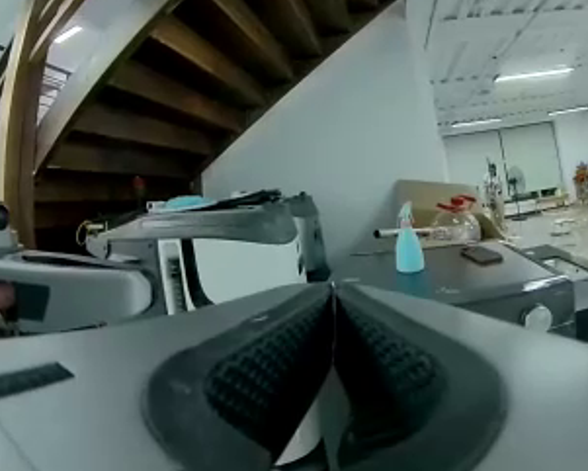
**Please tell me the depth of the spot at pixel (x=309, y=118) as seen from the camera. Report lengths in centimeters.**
approx. 214 centimetres

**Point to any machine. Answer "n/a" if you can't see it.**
(x=489, y=278)

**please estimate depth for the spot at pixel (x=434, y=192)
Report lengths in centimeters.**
approx. 198 centimetres

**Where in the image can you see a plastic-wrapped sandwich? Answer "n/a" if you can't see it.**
n/a

